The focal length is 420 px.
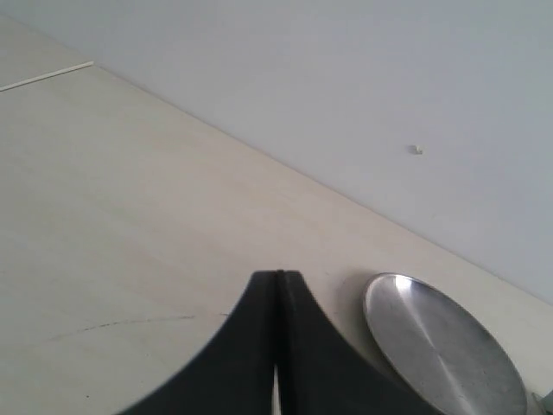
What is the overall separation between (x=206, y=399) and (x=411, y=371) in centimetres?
42.0

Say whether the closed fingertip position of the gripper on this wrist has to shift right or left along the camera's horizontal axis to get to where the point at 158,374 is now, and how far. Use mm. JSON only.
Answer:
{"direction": "left", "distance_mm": 84}

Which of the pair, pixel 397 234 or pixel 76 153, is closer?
pixel 76 153

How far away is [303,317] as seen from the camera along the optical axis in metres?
0.089

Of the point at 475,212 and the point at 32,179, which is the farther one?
the point at 475,212

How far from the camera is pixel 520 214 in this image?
661mm

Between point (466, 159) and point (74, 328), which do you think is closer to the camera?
point (74, 328)

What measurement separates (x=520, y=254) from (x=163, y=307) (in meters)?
0.594

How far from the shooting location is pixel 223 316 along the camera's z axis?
37.4 cm

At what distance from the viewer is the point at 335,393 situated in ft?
0.209

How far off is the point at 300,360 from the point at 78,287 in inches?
12.08

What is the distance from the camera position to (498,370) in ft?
1.586

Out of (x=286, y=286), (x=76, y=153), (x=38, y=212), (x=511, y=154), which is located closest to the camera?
(x=286, y=286)

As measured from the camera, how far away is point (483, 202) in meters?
0.663

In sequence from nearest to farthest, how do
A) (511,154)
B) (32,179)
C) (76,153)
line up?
1. (32,179)
2. (76,153)
3. (511,154)

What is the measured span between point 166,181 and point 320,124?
26.6cm

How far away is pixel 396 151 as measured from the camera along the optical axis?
653 mm

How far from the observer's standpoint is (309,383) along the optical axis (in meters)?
0.066

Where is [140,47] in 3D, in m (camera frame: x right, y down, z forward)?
(-0.206, -0.215, 0.658)

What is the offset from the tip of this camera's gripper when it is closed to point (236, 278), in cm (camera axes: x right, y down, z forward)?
(-4.0, 5.8, 30.1)

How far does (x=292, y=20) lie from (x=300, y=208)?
0.263 m

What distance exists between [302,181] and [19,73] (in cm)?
41.7

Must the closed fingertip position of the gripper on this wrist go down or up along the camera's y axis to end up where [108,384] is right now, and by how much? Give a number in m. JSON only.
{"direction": "down", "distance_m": 0.098}

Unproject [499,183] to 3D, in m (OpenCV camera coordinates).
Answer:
(0.338, -0.006, 0.644)

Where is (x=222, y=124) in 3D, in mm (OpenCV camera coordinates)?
(-85, -103, 688)

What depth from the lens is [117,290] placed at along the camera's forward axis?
0.347 metres

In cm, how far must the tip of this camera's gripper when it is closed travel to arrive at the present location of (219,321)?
26.7
